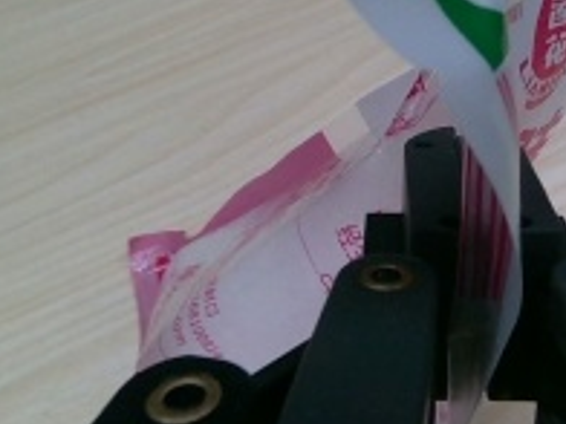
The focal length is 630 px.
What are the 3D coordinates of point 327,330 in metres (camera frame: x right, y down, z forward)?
(0.005, 0.013, 0.069)

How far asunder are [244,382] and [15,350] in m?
0.183

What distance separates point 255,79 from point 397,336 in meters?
0.228

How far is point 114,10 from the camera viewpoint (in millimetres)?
330

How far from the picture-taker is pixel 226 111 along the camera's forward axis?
273 mm

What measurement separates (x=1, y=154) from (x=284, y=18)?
0.134 meters

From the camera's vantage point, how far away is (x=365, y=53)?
278 mm

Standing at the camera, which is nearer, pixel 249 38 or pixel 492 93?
pixel 492 93

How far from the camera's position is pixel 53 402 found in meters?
0.213

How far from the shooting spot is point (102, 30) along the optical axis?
322mm

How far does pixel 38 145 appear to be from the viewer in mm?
281

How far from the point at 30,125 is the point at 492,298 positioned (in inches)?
10.01

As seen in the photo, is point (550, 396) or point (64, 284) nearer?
point (550, 396)

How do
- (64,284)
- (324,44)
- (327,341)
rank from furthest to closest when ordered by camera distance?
(324,44), (64,284), (327,341)

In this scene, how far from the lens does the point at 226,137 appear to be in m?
0.264

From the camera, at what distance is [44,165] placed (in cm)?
27.4

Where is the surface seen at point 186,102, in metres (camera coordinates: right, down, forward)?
(-0.040, -0.047, 0.281)

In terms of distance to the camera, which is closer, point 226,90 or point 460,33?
point 460,33

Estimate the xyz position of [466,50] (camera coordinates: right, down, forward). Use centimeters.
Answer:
(2.1, -1.8, 6.8)

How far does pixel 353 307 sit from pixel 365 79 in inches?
8.25

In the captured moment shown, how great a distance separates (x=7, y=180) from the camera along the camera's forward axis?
0.898 ft

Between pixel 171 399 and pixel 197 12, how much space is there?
0.279 m

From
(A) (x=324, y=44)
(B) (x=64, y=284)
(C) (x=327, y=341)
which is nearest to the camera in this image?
(C) (x=327, y=341)
